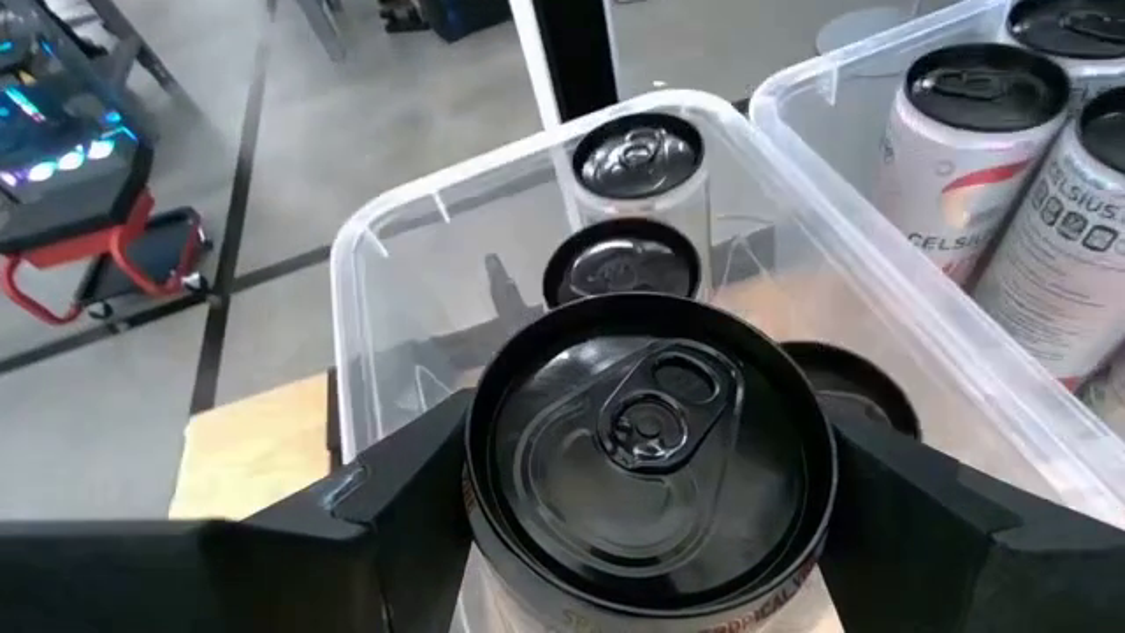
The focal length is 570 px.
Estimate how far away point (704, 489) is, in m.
0.09
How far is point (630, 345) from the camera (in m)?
0.10
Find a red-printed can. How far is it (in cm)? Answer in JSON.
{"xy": [1073, 29], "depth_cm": 23.7}
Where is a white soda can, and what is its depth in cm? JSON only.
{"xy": [978, 113], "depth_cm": 22.4}
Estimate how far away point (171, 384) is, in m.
1.72
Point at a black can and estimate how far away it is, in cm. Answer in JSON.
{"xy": [651, 472], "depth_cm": 8.7}
